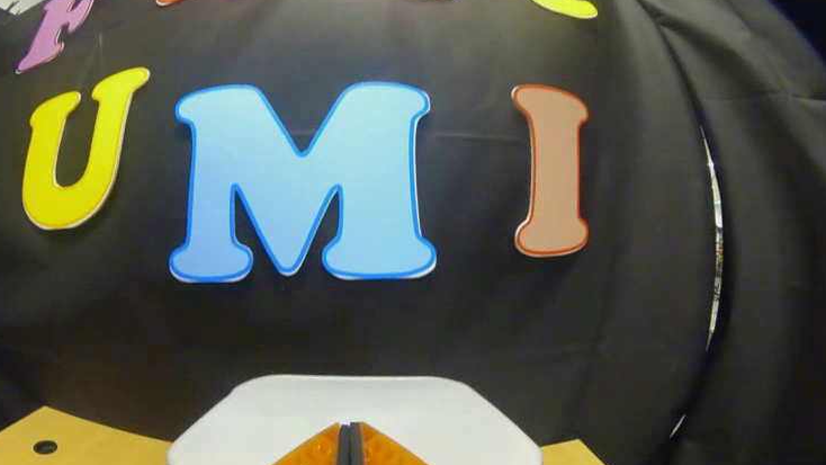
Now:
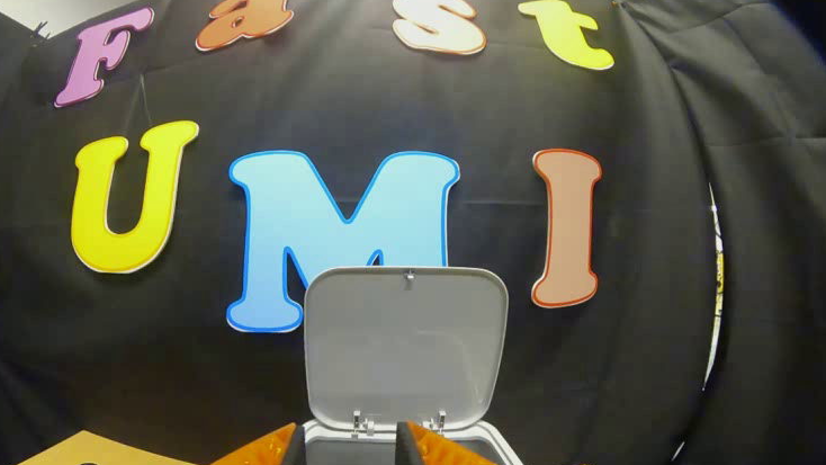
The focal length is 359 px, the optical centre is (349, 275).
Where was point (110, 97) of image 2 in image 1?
[69, 57]
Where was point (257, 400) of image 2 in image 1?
[211, 362]
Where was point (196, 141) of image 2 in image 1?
[146, 86]
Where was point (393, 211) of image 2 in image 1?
[354, 142]
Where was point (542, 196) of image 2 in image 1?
[524, 132]
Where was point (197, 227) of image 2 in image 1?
[143, 174]
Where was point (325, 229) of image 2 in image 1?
[277, 163]
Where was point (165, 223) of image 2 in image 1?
[110, 170]
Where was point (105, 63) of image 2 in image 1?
[67, 27]
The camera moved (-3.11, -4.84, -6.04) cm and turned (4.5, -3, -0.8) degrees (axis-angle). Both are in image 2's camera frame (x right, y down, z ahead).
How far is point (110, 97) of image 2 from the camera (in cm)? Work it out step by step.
Match in image 1: (69, 57)
Lens distortion: too large to triangulate
Depth by eye ≈ 51.8 cm
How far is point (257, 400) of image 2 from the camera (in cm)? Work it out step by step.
Match in image 1: (211, 362)
Lens distortion: too large to triangulate
Depth by eye ≈ 53.5 cm
